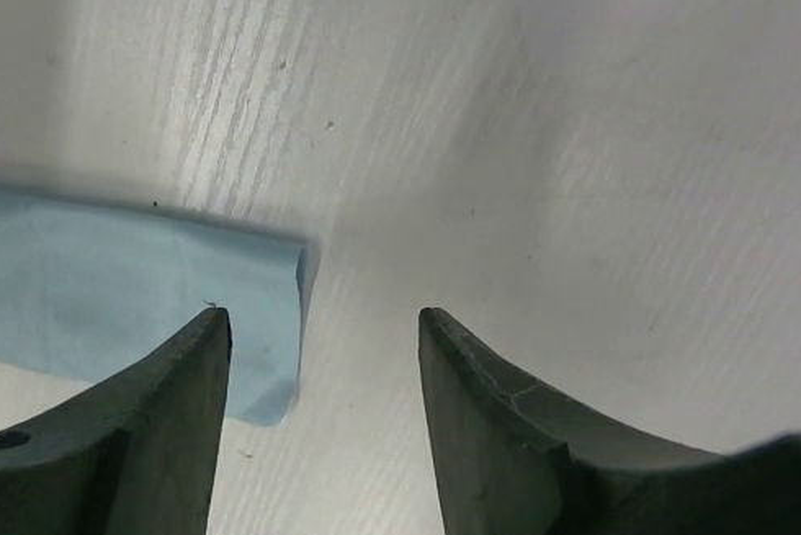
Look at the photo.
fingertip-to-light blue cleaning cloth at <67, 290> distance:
4 inches
